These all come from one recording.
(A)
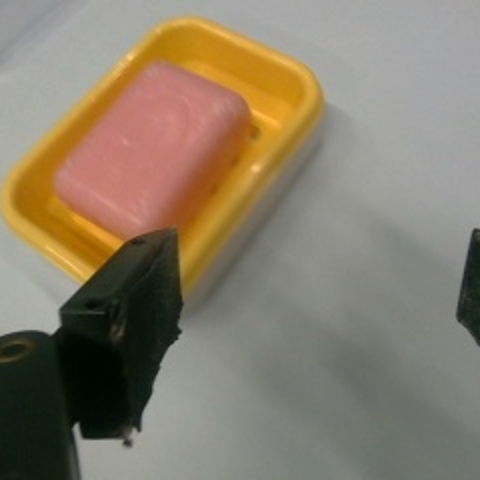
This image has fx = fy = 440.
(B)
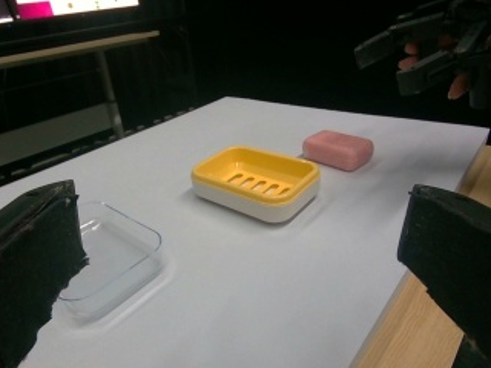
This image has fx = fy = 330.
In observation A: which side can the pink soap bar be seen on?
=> left
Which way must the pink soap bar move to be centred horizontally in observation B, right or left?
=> left
